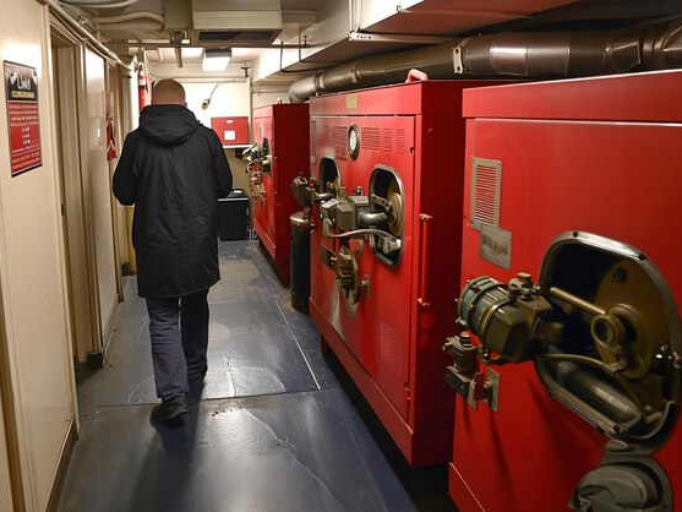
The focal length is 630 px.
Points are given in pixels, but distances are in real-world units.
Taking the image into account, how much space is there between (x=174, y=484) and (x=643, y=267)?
2196 millimetres

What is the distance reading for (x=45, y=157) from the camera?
2.65 meters

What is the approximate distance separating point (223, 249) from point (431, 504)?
17.6ft

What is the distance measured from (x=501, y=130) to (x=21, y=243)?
165 cm

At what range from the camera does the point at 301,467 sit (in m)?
2.84

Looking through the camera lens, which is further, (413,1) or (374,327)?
(374,327)

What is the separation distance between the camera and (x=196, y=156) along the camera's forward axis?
327 cm

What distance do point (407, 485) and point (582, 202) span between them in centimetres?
173

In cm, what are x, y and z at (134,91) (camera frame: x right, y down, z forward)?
(-210, -167, 643)

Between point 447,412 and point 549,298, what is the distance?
1169 millimetres

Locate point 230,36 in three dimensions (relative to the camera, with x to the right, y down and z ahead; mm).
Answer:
(-752, -1501, 4323)

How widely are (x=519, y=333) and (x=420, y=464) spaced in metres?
1.31

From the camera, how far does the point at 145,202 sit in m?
3.22

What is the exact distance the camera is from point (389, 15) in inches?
107

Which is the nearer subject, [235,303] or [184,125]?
[184,125]

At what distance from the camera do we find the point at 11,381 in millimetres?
1995

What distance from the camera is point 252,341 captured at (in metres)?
4.44

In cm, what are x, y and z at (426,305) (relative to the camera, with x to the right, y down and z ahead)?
(32, 19, 239)

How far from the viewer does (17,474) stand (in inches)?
81.0

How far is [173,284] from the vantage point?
10.7 ft

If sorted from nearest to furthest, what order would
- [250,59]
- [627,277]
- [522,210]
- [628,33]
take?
[627,277], [522,210], [628,33], [250,59]

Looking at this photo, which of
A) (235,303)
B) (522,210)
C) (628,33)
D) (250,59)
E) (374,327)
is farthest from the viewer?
(250,59)
